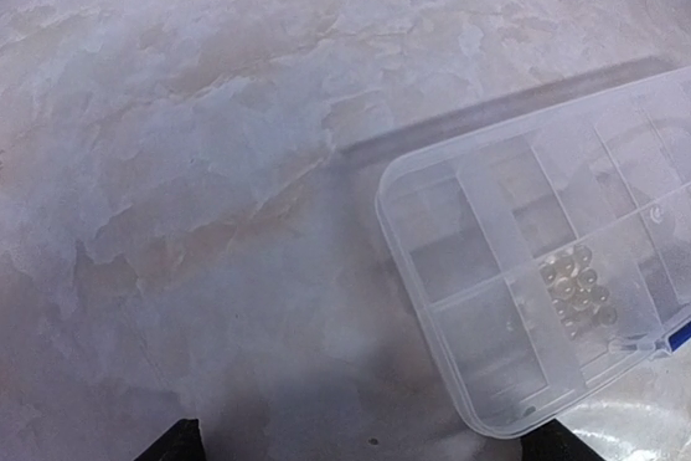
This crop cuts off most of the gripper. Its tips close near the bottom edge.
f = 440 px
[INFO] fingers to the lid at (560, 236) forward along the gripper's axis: 1.4 in
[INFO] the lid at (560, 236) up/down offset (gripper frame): up 1.4 in
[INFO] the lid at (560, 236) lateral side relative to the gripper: right
